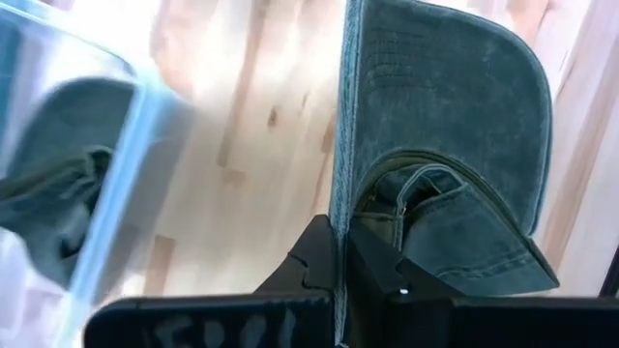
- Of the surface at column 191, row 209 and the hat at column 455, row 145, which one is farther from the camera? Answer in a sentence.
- In this photo, of the hat at column 455, row 145 and the surface at column 191, row 209, the more distant one is the surface at column 191, row 209.
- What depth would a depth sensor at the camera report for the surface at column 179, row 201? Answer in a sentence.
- The camera sees the surface at column 179, row 201 at a depth of 356 mm.
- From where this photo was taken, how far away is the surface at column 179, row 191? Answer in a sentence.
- The surface at column 179, row 191 has a depth from the camera of 355 mm.
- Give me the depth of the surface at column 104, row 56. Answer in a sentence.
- The range from the camera to the surface at column 104, row 56 is 335 mm.
